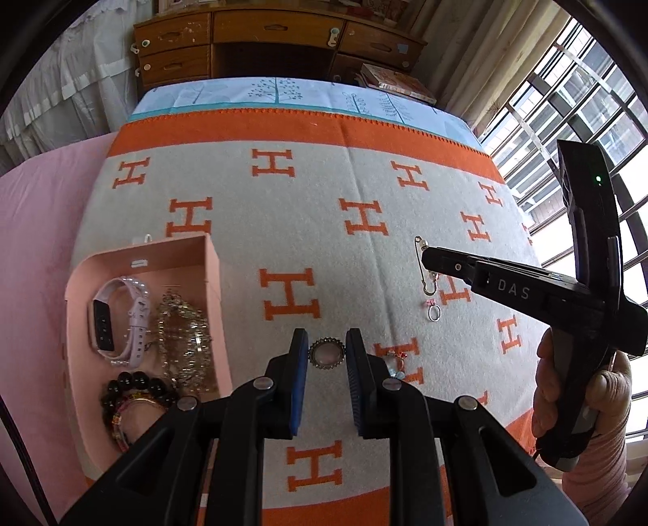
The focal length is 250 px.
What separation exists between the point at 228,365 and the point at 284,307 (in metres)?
0.066

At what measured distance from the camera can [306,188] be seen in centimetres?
24.6

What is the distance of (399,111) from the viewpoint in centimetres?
35.9

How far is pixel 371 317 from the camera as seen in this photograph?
0.698 ft

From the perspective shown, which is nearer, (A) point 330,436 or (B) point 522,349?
(A) point 330,436

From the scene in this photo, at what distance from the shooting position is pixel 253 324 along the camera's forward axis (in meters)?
0.189

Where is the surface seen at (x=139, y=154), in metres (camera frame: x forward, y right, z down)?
(0.218, -0.225, -0.148)

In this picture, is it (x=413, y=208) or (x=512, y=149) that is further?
(x=512, y=149)

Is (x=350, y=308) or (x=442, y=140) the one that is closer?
(x=350, y=308)

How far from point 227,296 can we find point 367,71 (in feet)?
2.835

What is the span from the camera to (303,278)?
0.695 ft

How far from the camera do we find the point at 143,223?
0.194 m

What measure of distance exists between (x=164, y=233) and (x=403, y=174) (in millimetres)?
283

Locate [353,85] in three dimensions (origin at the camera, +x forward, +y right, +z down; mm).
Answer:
(767, 122, -746)

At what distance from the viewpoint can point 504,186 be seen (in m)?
0.361

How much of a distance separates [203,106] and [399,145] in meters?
0.290

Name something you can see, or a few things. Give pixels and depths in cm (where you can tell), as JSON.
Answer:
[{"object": "round brooch", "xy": [326, 353], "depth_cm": 12.3}, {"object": "glittery chain", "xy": [182, 336]}, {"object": "white-strapped watch", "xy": [118, 316], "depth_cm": 15.8}, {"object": "dark bead bracelet", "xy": [134, 389]}]

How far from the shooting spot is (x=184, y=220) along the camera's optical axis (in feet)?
0.673
